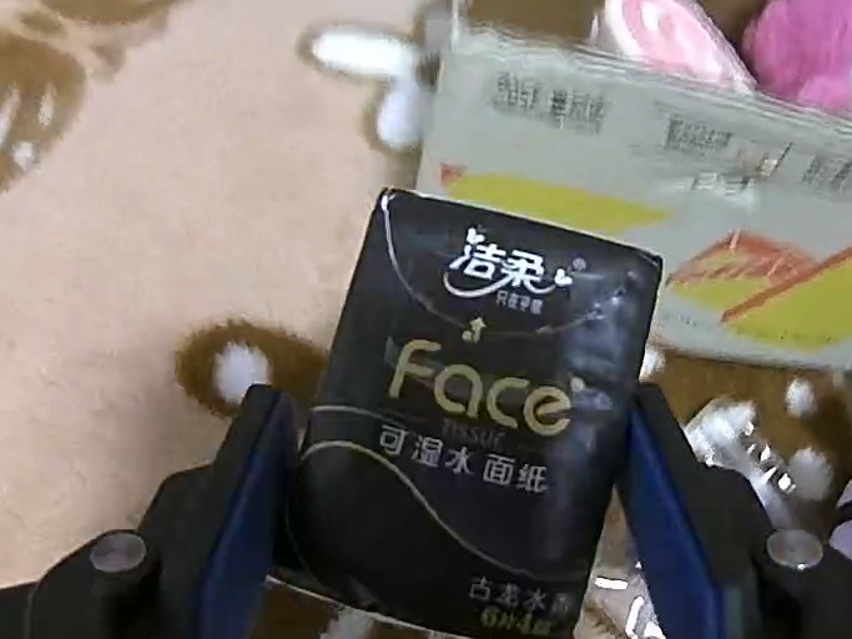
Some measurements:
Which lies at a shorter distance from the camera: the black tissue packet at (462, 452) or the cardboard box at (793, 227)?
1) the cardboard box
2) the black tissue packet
2
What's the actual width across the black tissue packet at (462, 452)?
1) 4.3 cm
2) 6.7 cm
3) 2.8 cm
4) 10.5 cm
1
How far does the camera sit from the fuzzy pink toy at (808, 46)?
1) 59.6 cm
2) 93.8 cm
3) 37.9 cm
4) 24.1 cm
4
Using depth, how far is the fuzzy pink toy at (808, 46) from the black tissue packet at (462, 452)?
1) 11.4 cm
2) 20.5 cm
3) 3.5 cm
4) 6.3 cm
2
